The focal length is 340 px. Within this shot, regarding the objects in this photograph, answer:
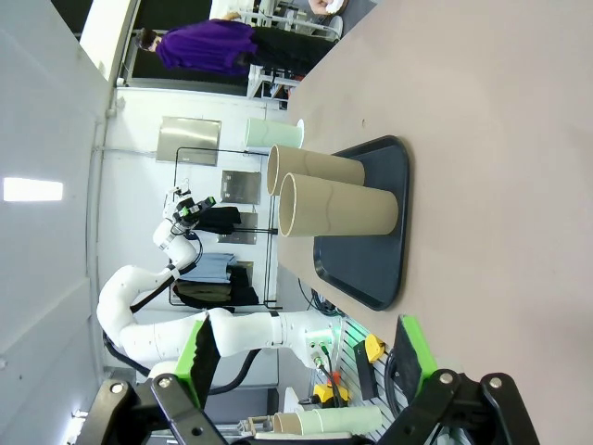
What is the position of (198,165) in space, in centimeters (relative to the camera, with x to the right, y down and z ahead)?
(-127.9, -81.3, 402.0)

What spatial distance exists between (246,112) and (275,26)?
1.366 m

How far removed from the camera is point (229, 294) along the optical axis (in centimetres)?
376.8

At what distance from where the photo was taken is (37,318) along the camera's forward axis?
2.222 meters

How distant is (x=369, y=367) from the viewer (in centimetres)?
76.8

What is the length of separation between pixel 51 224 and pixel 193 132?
2101 millimetres

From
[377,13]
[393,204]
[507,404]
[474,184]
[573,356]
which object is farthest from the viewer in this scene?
[377,13]

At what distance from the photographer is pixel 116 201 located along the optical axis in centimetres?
379.9

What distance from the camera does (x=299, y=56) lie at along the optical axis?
7.363 feet

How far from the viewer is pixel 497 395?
0.268 feet

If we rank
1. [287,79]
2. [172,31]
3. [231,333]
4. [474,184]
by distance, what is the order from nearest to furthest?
[474,184]
[231,333]
[172,31]
[287,79]

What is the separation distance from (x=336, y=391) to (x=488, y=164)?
767 mm

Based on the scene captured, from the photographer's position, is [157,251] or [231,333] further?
[157,251]

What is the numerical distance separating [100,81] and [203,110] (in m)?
1.404

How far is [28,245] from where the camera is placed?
6.929 feet

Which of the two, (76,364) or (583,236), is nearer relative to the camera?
(583,236)

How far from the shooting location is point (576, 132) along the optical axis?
20.2 centimetres

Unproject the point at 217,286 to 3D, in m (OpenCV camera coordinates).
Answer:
(-0.957, 0.631, 3.725)

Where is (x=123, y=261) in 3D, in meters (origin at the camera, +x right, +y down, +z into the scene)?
(-2.248, 0.396, 3.849)

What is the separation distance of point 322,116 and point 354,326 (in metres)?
0.562

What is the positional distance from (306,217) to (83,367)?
4.231m

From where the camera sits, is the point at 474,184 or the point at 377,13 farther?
the point at 377,13

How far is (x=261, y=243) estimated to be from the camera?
4311mm
